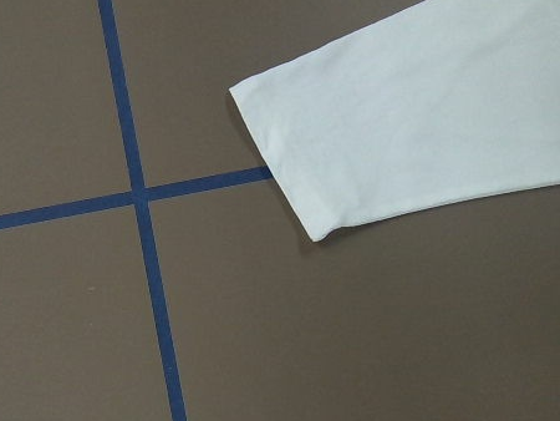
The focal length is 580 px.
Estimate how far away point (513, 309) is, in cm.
40.8
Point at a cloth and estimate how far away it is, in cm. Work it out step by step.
Position in the image: (479, 91)
Opposite edges: (419, 3), (462, 199)
Span in pixels = √((462 − 419)² + (199 − 3)²) = 201 px
True span ≈ 14.8 cm
Distance from the camera = focal length × true span ÷ span in pixels = 580 × 14.8 ÷ 201 = 42.7 cm
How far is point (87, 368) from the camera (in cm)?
41.1
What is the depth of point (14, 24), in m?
0.429
